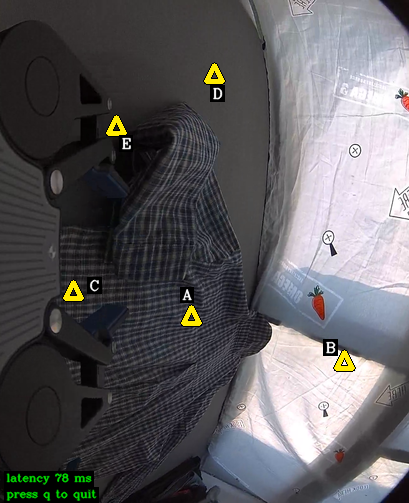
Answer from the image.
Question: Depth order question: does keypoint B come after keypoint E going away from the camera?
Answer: yes

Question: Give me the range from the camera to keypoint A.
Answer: 0.371 m

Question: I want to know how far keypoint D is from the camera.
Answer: 0.299 m

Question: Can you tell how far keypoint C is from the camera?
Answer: 0.231 m

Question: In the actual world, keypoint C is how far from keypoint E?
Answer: 0.183 m

